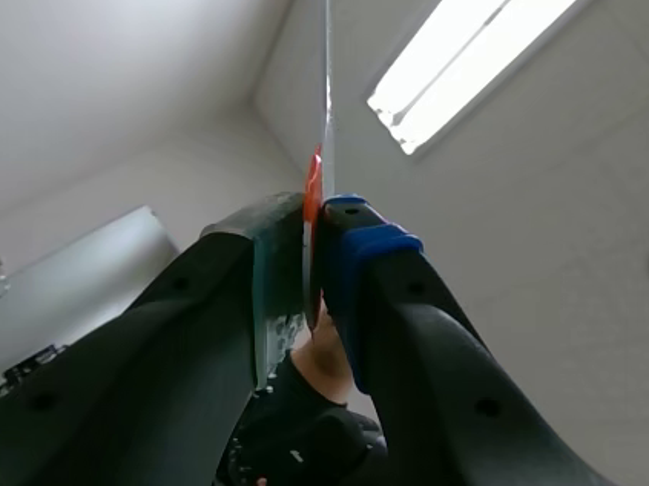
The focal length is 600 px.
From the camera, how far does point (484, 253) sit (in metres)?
2.056

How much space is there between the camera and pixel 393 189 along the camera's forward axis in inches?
88.89

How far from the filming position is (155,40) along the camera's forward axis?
1825mm

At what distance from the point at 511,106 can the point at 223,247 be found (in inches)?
64.94

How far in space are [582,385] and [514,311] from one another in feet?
1.112

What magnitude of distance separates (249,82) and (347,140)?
1.720ft

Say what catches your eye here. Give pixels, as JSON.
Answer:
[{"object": "thin clear strip", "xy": [326, 66]}]

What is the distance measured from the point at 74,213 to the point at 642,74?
6.859 ft

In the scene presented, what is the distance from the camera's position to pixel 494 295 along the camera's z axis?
2140 mm

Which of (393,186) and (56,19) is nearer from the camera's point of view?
(56,19)

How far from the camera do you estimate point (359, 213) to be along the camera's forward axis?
0.116 meters

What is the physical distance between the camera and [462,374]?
71 mm

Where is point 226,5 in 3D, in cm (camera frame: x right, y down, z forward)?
(-30.9, -74.9, 186.6)

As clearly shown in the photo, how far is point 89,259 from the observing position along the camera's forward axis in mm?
2547

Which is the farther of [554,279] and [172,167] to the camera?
[172,167]

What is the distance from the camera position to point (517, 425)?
0.211 ft

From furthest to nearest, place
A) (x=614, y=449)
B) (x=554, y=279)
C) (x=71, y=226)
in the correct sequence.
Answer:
(x=71, y=226), (x=614, y=449), (x=554, y=279)

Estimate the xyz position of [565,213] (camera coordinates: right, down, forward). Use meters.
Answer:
(0.694, -0.083, 1.680)
